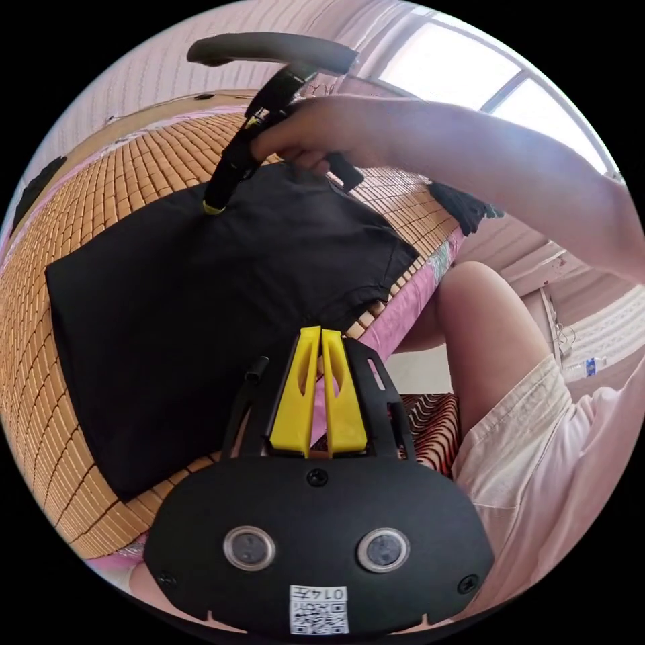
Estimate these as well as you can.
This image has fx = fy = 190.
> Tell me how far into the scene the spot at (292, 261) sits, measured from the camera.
roughly 20 centimetres
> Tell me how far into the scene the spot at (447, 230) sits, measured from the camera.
roughly 42 centimetres
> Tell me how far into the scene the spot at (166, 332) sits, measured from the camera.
roughly 13 centimetres
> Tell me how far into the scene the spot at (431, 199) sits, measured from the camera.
roughly 47 centimetres
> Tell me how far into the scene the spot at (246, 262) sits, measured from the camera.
roughly 18 centimetres
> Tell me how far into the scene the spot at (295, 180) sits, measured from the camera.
roughly 25 centimetres
